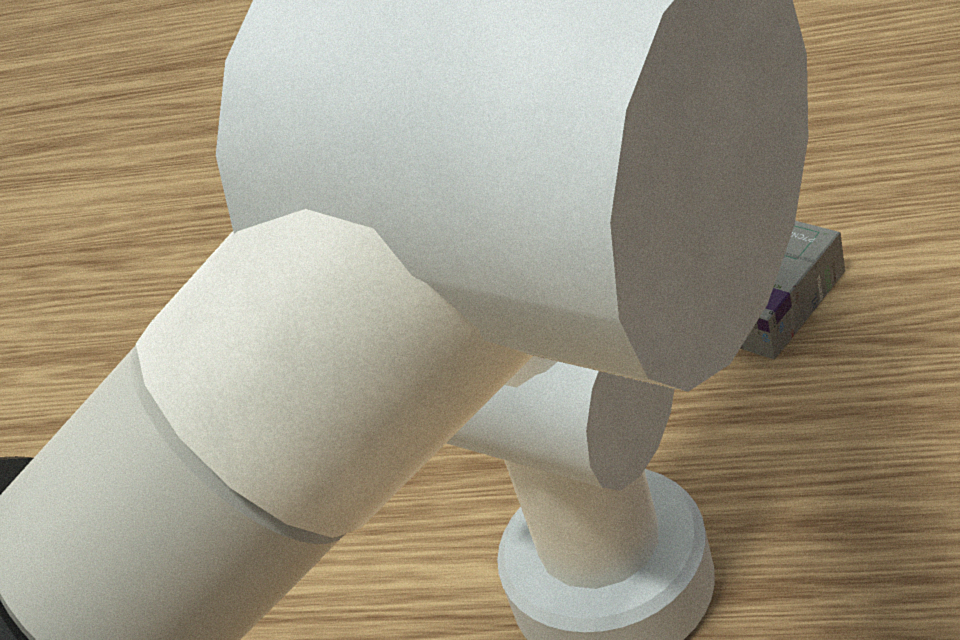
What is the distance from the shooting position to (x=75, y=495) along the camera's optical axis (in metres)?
0.251

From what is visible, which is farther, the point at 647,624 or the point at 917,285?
the point at 917,285

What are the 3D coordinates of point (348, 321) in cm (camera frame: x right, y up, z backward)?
(-2.1, 0.0, -23.3)

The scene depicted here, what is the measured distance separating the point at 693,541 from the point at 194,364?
40.6 cm

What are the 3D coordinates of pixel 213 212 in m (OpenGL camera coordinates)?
(-0.174, 0.070, -0.962)

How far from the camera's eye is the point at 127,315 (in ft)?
2.954

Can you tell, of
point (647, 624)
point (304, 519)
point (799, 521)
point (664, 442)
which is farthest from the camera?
point (664, 442)

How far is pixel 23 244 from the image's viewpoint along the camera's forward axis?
99.2 cm

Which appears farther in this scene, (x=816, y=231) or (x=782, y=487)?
(x=816, y=231)

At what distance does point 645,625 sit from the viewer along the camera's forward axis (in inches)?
23.60

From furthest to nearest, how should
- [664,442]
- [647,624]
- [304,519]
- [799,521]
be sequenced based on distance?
[664,442] → [799,521] → [647,624] → [304,519]

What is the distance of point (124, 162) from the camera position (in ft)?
3.412

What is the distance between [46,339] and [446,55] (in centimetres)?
73.4

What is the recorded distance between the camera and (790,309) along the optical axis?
729 millimetres

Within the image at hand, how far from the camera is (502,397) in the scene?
21.25 inches

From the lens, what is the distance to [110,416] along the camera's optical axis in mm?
251

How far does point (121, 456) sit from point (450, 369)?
0.058m

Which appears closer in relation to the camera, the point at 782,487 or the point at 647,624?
the point at 647,624

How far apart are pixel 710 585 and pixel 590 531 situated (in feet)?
0.241

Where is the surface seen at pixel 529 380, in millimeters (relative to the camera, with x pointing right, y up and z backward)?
(18, -22, -533)

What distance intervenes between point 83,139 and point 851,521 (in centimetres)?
66.6

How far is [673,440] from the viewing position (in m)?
0.708

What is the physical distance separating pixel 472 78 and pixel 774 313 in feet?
1.716
